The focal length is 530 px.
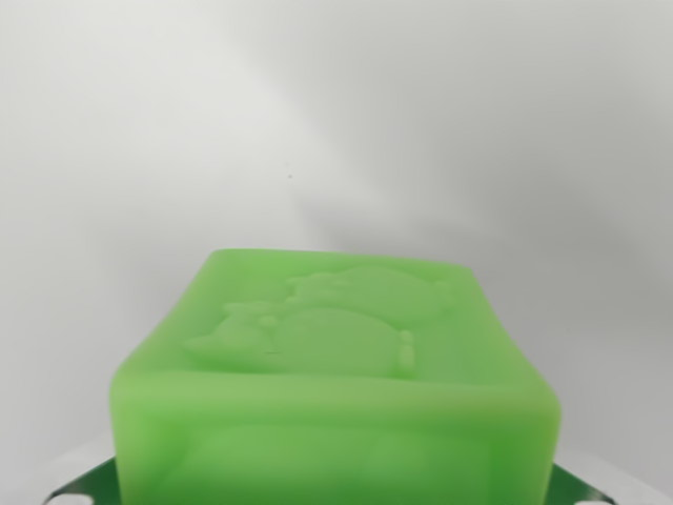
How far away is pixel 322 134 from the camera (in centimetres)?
16.2

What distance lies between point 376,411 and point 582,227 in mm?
125

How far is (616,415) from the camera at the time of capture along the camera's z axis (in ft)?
0.623

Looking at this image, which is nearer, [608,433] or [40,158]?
[40,158]

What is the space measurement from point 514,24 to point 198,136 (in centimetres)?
9.8

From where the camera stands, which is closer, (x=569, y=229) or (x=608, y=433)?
(x=569, y=229)

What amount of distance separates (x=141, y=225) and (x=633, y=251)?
158 mm

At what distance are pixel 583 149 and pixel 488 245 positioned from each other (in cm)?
4.0

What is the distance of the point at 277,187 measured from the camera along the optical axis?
0.167 m

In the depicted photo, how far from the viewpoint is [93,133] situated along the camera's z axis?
16.3 cm

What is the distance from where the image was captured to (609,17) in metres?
0.153

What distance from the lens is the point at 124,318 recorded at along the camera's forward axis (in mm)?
180

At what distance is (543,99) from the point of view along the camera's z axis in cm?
15.9

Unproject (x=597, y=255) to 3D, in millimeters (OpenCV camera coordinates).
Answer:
(82, 0, 173)

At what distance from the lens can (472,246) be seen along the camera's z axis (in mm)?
172

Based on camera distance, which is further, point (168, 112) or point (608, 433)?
point (608, 433)

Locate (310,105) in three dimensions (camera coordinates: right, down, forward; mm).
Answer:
(-10, -45, 160)

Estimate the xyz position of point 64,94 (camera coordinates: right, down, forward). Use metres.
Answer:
(-0.083, -0.048, 0.159)

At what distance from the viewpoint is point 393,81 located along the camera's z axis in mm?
158

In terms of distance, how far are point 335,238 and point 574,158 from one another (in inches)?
3.05
